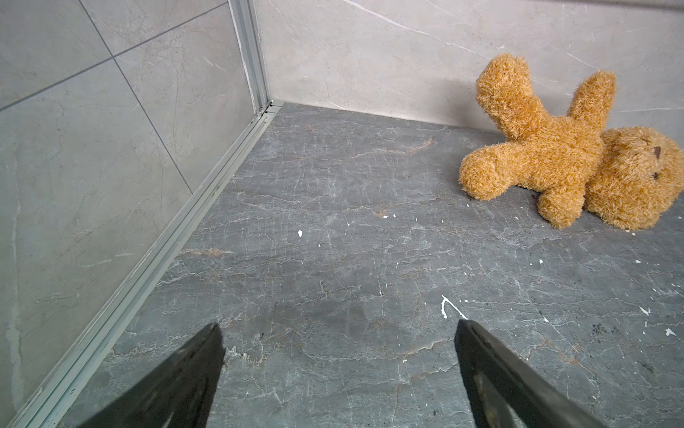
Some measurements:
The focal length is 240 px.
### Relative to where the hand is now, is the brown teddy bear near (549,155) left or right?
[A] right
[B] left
[A]

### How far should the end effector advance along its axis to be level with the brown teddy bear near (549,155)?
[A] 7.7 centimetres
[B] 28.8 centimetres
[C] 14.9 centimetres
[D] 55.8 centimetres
[B]

